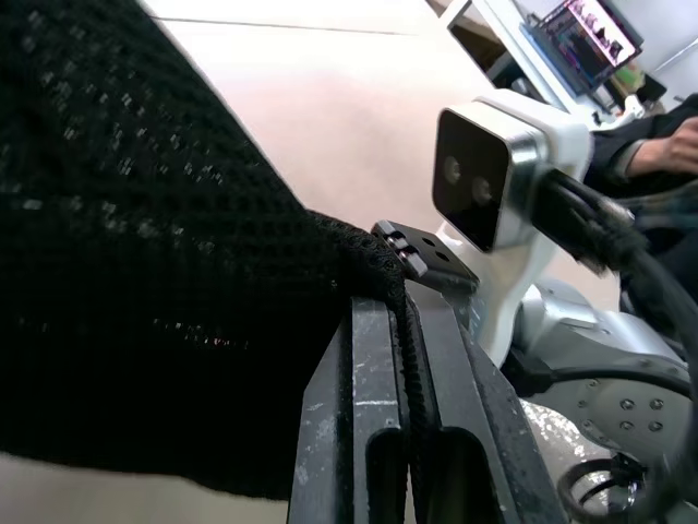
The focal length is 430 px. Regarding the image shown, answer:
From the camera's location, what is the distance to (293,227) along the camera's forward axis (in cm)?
8.2

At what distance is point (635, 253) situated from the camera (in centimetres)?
9.6

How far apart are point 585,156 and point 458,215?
0.135 feet

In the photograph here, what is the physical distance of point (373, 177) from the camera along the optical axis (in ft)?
0.966

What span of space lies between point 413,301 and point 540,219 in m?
0.066

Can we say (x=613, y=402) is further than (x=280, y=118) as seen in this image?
No

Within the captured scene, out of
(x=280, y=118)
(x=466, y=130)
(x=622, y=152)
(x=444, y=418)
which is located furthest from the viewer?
(x=622, y=152)

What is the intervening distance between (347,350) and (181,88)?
0.054 m

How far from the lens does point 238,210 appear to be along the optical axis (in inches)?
2.97

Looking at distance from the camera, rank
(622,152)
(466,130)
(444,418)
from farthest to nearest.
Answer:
1. (622,152)
2. (466,130)
3. (444,418)

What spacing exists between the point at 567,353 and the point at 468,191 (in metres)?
0.100

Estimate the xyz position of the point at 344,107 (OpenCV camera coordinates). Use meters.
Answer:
(-0.004, -0.115, 0.316)

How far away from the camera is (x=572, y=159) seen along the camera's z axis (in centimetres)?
12.3

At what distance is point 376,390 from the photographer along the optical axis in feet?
0.205

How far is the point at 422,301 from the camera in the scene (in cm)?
8.1

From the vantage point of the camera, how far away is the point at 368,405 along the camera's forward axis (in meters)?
0.061

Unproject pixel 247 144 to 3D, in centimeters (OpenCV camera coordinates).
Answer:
(-2.0, -2.3, 8.2)

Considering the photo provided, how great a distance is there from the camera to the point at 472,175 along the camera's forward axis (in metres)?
0.134

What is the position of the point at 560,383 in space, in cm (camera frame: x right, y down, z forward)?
(9.4, 5.4, 19.1)

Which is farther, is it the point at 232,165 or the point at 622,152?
the point at 622,152

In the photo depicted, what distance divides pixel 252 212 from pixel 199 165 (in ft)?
0.039

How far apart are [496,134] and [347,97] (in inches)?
9.01

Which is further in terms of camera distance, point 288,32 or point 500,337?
point 288,32
